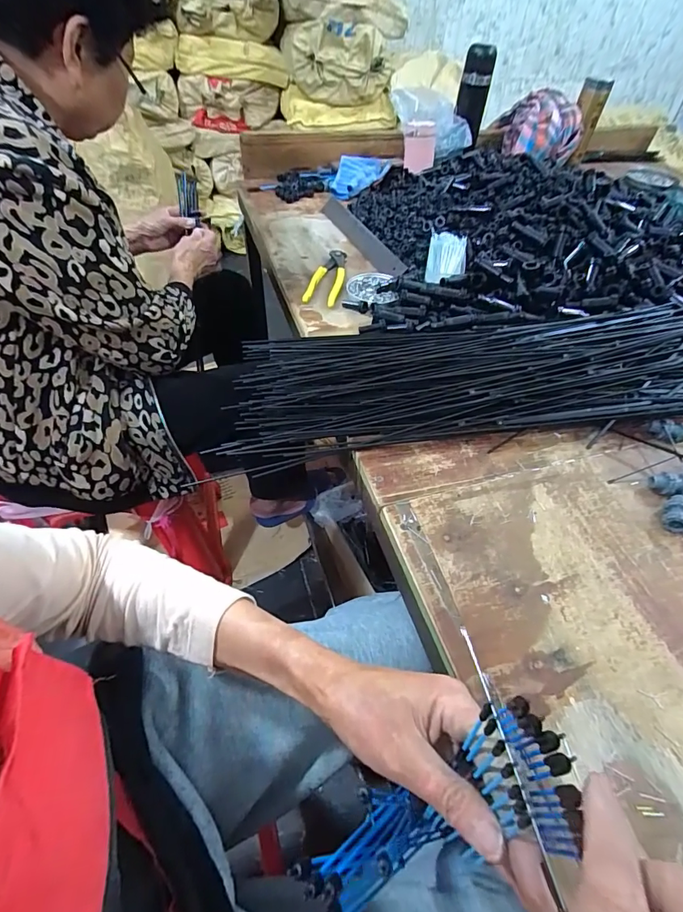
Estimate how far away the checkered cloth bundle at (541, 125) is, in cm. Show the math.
Opposite edges: (489, 126), (582, 125)
Physical span: about 22.1 cm
Span in pixels = sqrt((582 - 489)^2 + (126 - 125)^2) = 93 px
Focal length: about 430 px
Depth = focal length * physical span / span in pixels = 430 * 22.1 / 93 = 102.2 cm
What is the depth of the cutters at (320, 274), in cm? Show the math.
Opposite edges: (332, 250), (306, 304)
Physical span: about 9.9 cm
Span in pixels = sqrt((332 - 306)^2 + (304 - 250)^2) = 60 px
Depth = focal length * physical span / span in pixels = 430 * 9.9 / 60 = 71.0 cm
